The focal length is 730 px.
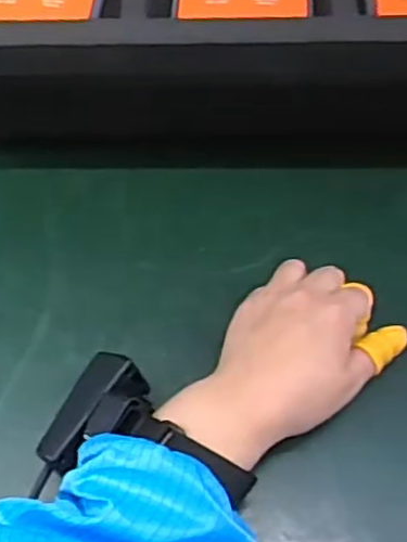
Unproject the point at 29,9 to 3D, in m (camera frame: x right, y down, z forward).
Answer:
(-0.102, -0.152, 0.430)

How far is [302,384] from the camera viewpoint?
1.247 ft

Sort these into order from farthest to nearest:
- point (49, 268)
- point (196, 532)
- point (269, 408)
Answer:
point (49, 268), point (269, 408), point (196, 532)

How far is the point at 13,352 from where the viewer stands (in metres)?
0.442

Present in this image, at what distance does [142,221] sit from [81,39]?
0.446 feet

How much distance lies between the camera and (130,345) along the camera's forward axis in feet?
1.463

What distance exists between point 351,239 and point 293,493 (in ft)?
0.573

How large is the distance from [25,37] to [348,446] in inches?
11.49

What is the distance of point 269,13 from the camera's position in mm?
426

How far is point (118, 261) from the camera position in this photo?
474 millimetres

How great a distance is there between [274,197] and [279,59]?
0.369ft

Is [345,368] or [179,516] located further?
[345,368]

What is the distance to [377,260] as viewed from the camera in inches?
18.99

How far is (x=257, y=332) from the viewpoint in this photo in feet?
1.304

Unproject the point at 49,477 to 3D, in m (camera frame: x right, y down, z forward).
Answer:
(-0.081, 0.109, 0.372)

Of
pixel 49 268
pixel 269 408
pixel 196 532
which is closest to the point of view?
pixel 196 532

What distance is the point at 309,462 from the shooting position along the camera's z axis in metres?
0.411

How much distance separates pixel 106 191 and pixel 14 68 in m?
0.119

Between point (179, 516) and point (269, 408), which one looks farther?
point (269, 408)

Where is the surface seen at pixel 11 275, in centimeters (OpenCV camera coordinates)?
(-12.6, 0.4, 46.9)

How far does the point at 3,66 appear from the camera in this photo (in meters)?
0.405

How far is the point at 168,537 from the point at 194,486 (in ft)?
0.084
